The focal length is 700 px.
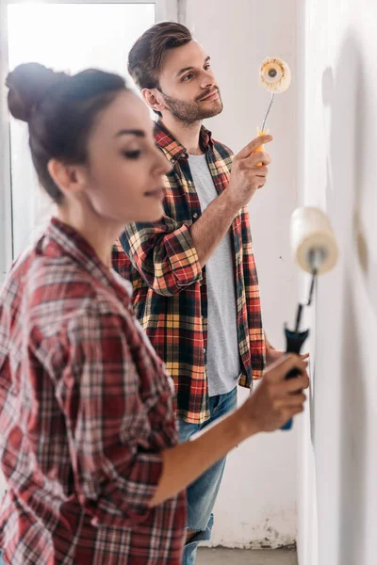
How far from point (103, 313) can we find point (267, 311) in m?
1.72

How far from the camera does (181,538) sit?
959mm

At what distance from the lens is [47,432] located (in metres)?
0.85

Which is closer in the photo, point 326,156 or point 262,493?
point 326,156

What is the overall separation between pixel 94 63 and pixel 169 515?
2018mm

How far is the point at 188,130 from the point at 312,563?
3.60ft

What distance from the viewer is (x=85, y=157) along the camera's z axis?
2.93 ft

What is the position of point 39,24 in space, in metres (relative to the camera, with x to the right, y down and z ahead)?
(-0.55, -0.96, 2.57)

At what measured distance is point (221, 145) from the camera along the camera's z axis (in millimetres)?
1896

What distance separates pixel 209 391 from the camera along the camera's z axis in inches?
67.4

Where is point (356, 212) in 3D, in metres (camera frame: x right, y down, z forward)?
(0.21, -0.09, 0.88)

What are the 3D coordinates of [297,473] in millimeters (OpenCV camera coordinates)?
(391, 685, 2498)

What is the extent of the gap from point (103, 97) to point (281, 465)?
1926 millimetres

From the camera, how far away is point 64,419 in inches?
33.8

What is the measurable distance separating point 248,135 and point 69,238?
1627 millimetres

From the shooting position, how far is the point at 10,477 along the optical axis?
0.95m

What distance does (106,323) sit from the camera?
0.80m

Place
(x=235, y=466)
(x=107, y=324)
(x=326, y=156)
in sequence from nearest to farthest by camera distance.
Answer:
1. (x=107, y=324)
2. (x=326, y=156)
3. (x=235, y=466)

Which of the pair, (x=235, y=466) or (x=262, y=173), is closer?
(x=262, y=173)

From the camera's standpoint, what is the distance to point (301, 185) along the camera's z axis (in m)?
2.19

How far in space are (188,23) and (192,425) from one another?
143 cm

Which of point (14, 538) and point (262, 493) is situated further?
point (262, 493)

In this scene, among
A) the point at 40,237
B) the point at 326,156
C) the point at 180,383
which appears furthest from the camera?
the point at 180,383
